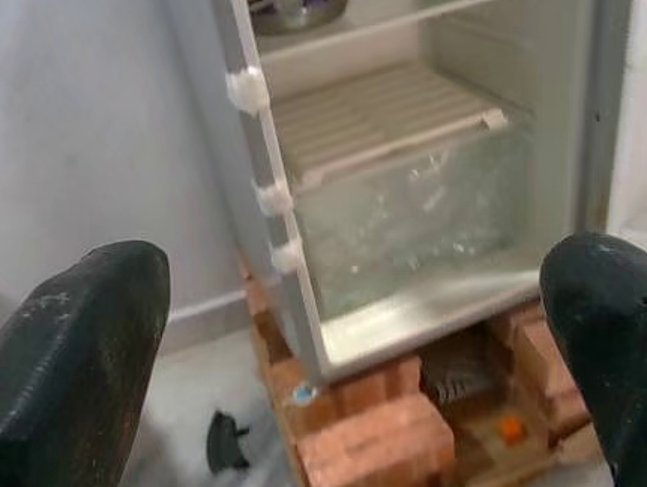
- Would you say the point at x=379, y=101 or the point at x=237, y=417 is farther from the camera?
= point at x=237, y=417
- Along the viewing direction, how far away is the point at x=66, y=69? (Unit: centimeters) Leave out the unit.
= 91.6
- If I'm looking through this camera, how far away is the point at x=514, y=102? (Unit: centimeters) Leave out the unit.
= 82.8
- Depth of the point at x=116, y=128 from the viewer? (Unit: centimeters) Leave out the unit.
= 97.9
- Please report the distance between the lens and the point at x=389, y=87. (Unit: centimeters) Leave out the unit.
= 90.9
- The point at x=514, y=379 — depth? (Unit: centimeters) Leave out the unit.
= 92.8
